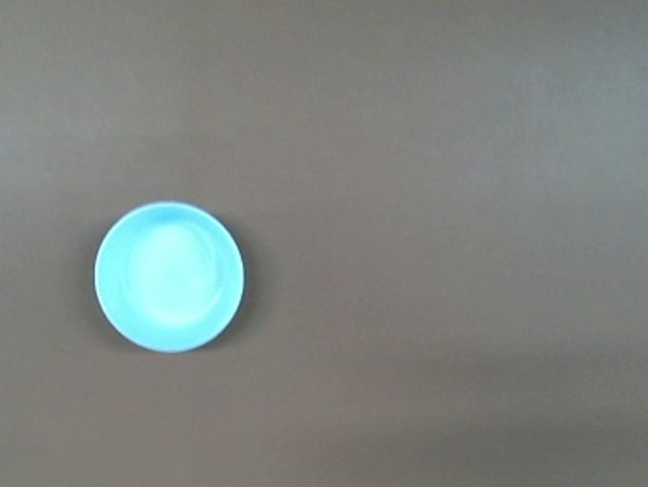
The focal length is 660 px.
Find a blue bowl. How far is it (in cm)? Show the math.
Position in the image: (168, 262)
Edge pixels: (169, 202), (169, 352)
Size in the image = 352 − 202 = 150 px
Real size ≈ 12.2 cm
Distance = focal length × real size / size in the image = 660 × 12.2 / 150 = 53.7 cm
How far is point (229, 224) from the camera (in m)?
0.561
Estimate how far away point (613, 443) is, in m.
0.583
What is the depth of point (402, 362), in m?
0.576
